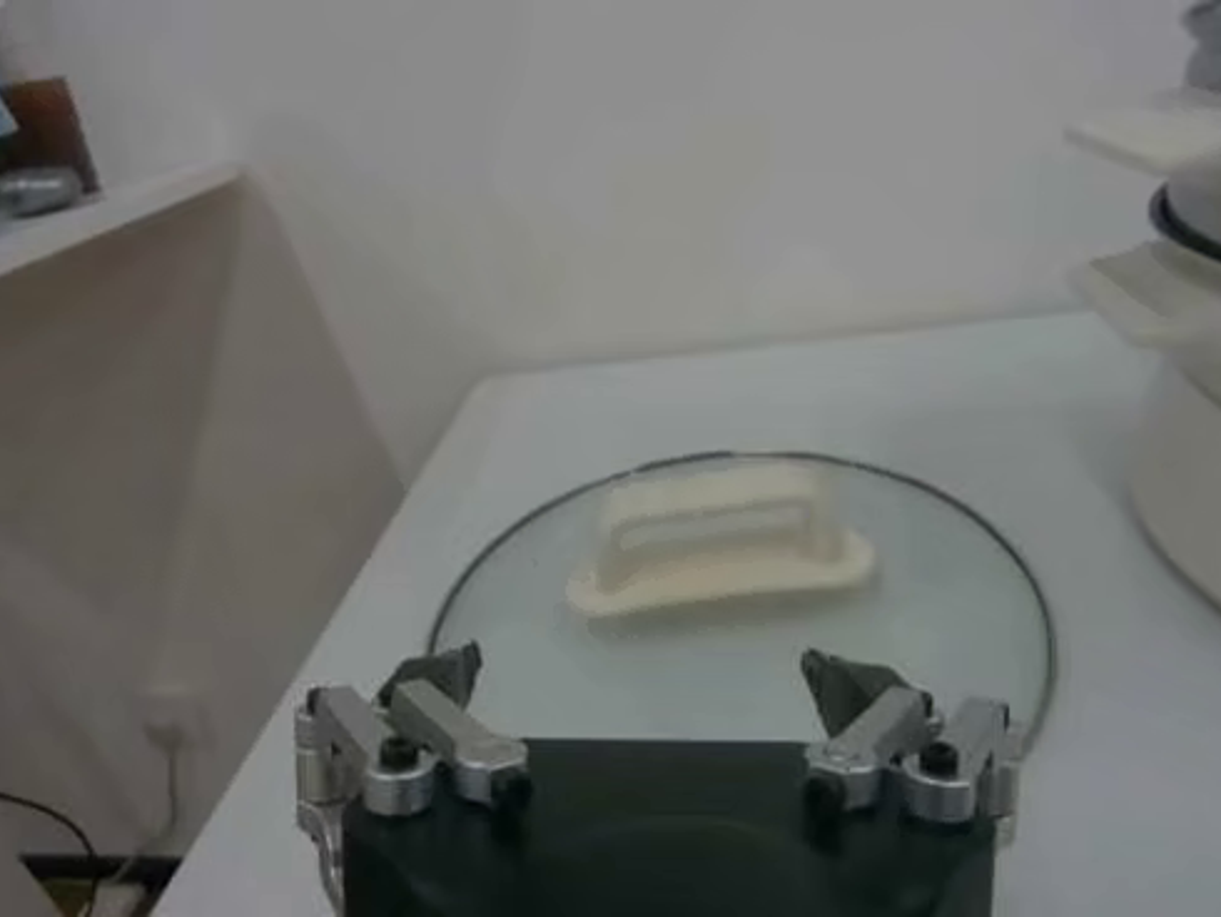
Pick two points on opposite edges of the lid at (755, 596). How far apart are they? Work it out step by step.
Real size ≈ 28.9 cm
Endpoints: (449, 596), (1042, 596)
Size in the image = 1042 - 449 = 593 px
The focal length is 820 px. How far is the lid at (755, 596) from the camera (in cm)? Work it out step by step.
Depth = focal length * real size / size in the image = 820 * 28.9 / 593 = 40.0 cm
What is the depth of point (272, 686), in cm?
92.8
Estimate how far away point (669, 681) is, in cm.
36.1
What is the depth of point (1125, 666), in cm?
32.2
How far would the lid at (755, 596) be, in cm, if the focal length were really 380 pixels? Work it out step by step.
Depth = focal length * real size / size in the image = 380 * 28.9 / 593 = 18.5 cm
